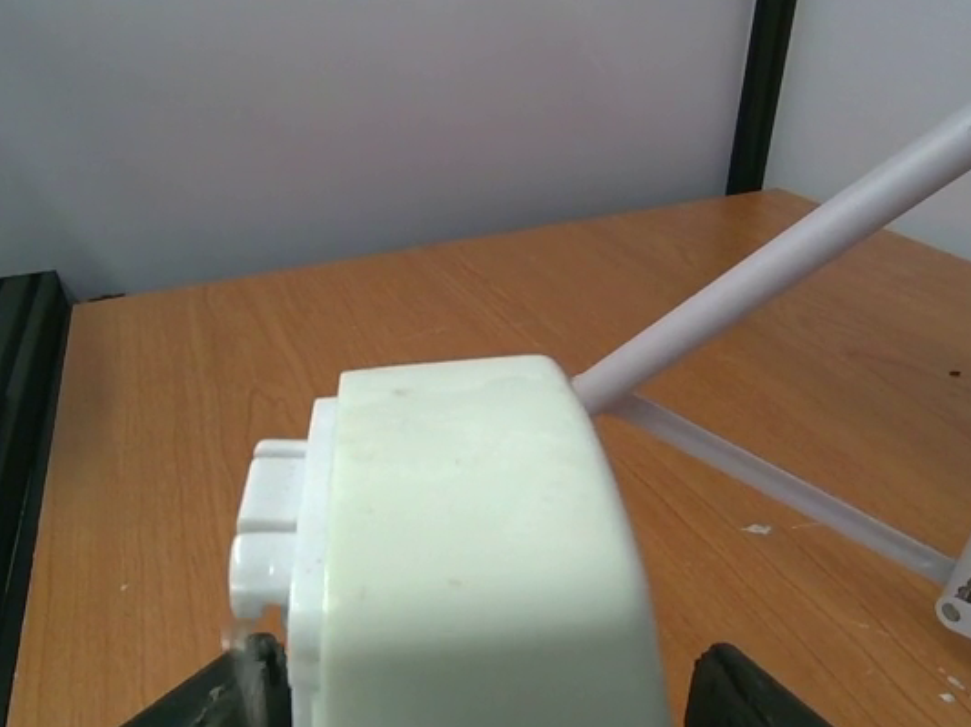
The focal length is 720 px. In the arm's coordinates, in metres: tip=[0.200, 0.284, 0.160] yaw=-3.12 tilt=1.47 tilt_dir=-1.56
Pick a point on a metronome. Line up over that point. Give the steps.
Metronome: pixel (467, 609)
Spot straight below the gripper: (494, 667)
Gap right in the image: about -0.003 m
Gap up in the image: about -0.022 m (measured parallel to the ground, though from here the point appears above the landing spot)
Image right, in the arm's axes = (cos(yaw), sin(yaw)) = (cos(-3.12), sin(-3.12)) = (-1.000, -0.022)
Image up, in the arm's axes = (-sin(yaw), cos(yaw)) = (0.022, -1.000)
Move = gap right * image right + gap up * image up = -0.003 * (-1.000, -0.022) + (-0.022) * (0.022, -1.000) = (0.003, 0.022) m
Target = tip + move = (0.200, 0.284) + (0.003, 0.022) = (0.203, 0.306) m
Distance to move = sqrt(0.003^2 + 0.022^2) = 0.022 m
Lined up already (within 0.02 m)? 0.022 >= 0.02, so no
